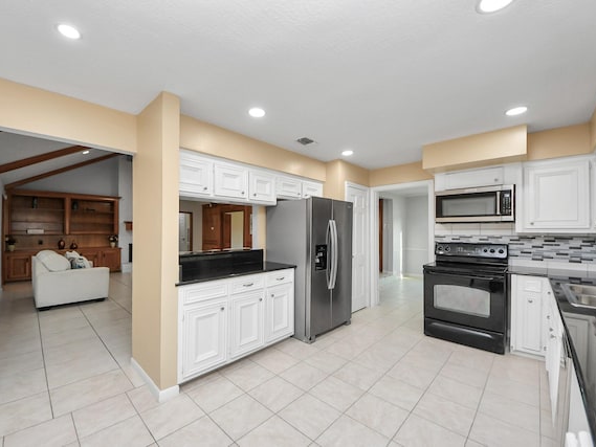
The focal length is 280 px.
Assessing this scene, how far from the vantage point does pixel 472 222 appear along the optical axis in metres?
3.53

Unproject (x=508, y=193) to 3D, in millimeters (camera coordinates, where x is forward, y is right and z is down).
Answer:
(3273, 2390, -348)

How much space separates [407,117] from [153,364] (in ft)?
10.6

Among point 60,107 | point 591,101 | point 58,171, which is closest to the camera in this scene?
point 60,107

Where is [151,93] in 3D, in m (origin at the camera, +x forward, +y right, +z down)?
(2.18, -1.20, -1.06)

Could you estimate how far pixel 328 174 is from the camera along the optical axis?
442cm

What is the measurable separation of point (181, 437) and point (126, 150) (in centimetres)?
234

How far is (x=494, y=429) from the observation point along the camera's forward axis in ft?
6.34

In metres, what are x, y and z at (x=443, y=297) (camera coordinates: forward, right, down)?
(3.36, 1.72, 0.88)

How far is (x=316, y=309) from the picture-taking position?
3.35 m

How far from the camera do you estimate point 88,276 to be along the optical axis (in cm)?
460

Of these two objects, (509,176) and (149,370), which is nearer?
(149,370)

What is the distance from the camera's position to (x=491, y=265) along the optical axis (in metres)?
3.43

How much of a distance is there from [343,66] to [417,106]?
1.00m

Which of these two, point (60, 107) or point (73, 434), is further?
point (60, 107)

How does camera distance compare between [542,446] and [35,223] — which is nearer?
[542,446]

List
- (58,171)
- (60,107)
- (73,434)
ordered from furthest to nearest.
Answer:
(58,171) > (60,107) > (73,434)

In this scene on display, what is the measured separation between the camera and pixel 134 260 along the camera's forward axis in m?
2.57

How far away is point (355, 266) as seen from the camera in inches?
179

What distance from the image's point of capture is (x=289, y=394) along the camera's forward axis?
7.39 ft

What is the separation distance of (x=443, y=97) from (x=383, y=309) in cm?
341

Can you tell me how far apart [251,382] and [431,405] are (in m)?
1.44

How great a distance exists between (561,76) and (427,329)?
9.08ft
